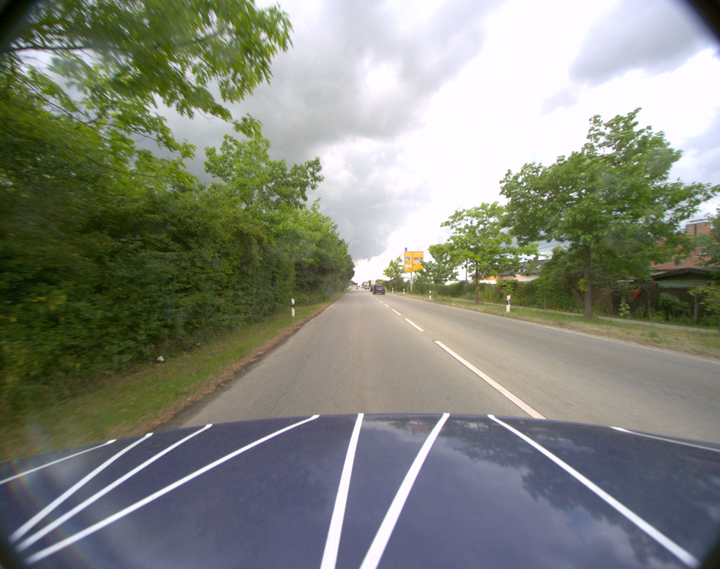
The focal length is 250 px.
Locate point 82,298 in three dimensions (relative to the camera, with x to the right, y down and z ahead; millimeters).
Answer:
(-4206, 168, 3813)

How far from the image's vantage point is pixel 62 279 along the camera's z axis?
3.77 meters

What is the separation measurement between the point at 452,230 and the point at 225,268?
1678 centimetres

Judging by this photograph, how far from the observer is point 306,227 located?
11.7 m

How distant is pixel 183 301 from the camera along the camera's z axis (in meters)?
5.81

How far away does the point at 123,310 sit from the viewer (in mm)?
4398

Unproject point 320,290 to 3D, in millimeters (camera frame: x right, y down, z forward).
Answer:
(-3618, 293, 22395)

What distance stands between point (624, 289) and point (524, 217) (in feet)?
32.0

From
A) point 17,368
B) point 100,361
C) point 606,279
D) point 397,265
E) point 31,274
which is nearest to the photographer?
point 17,368

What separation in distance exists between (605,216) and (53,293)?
47.9ft

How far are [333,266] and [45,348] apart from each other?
20387 millimetres

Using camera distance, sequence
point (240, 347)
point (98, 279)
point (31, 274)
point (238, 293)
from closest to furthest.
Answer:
1. point (31, 274)
2. point (98, 279)
3. point (240, 347)
4. point (238, 293)

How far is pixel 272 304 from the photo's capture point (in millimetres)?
12366

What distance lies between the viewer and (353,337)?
7939 mm

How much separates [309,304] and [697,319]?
2067 cm

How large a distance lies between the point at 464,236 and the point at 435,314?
7810mm

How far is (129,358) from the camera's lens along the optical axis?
4.51m

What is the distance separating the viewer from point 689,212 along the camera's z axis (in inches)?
310

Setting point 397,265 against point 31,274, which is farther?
point 397,265

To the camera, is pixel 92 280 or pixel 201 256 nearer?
pixel 92 280

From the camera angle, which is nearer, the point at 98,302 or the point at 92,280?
the point at 98,302

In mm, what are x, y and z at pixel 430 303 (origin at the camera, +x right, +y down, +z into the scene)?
(6100, 1394, 22308)

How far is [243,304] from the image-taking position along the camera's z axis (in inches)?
351
